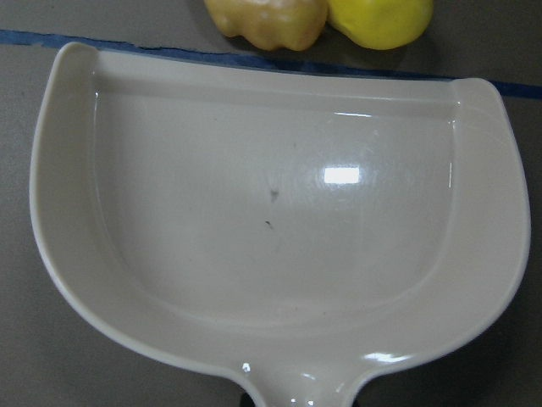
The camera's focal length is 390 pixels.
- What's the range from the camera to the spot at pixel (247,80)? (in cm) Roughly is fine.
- 23 centimetres.
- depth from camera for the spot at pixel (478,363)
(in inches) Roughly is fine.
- 8 inches.
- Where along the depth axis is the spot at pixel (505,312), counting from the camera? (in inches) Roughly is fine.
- 8 inches.
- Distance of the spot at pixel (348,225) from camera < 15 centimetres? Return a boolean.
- False
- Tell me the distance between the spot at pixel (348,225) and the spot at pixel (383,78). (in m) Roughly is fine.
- 0.10 metres.
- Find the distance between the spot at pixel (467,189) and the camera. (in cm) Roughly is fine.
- 23 centimetres.
